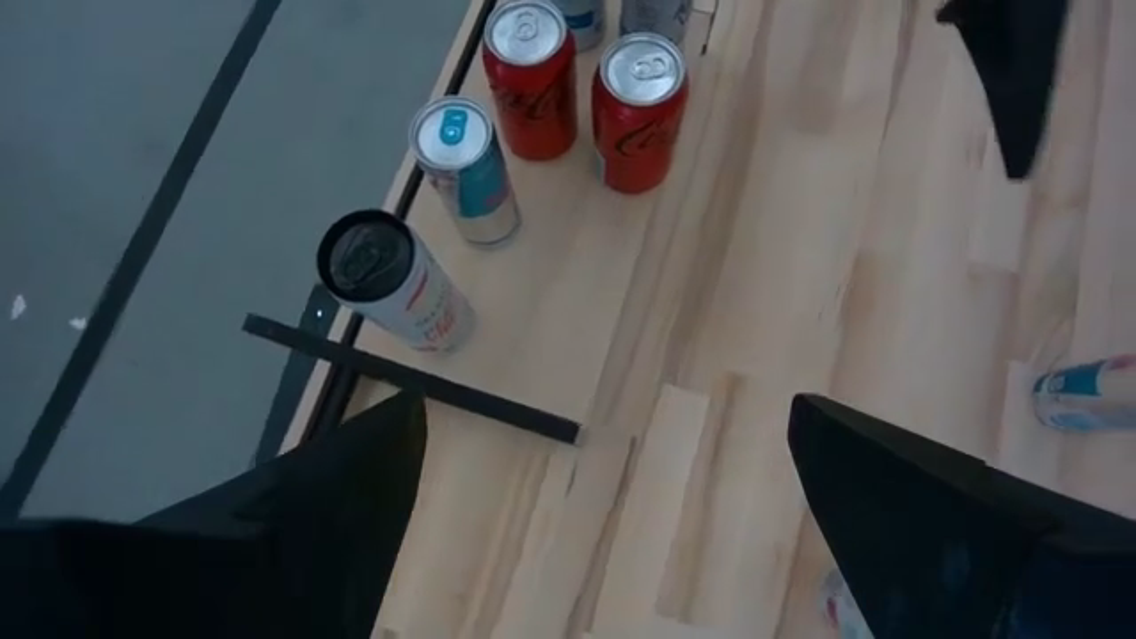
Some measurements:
To bring the red cola can at (641, 87) to the blue-topped can at (455, 144), is the motion to the right or to the left in the image?
Answer:
Left
Check this for me: is the blue-topped can at (455, 144) wider than 0.068 meters?
Answer:
Nope
